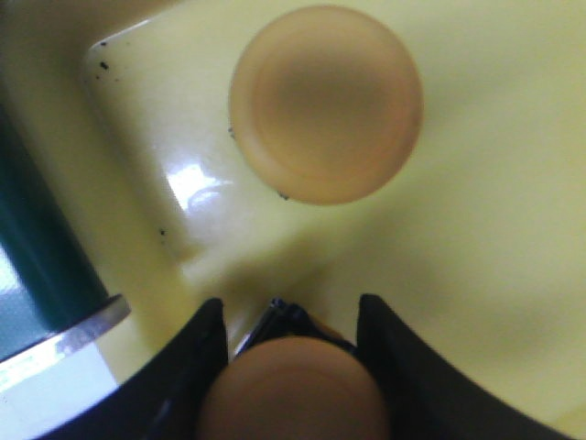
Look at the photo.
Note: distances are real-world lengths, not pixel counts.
spatial distance pixel [378, 206] to pixel [371, 207]: 0.3 cm
spatial distance pixel [54, 222] to pixel [325, 98]: 6.8 cm
spatial distance pixel [382, 253] to pixel [211, 380]: 9.6 cm
closest between pixel [382, 253] and pixel [211, 380]: pixel [211, 380]
pixel [325, 98] distance from viewpoint: 9.0 cm
